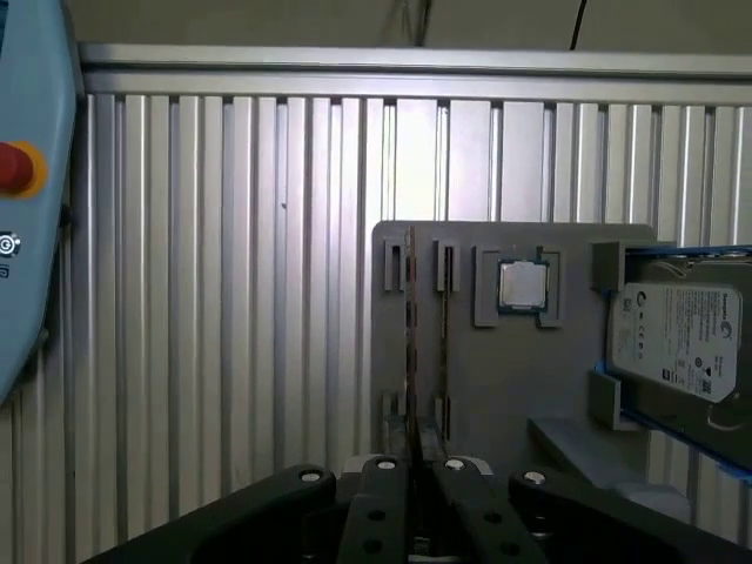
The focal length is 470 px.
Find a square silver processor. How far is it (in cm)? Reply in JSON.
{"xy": [523, 279], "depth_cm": 32.3}
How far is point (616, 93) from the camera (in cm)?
33.7
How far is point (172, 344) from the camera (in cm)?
34.5
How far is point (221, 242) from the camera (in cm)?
34.1
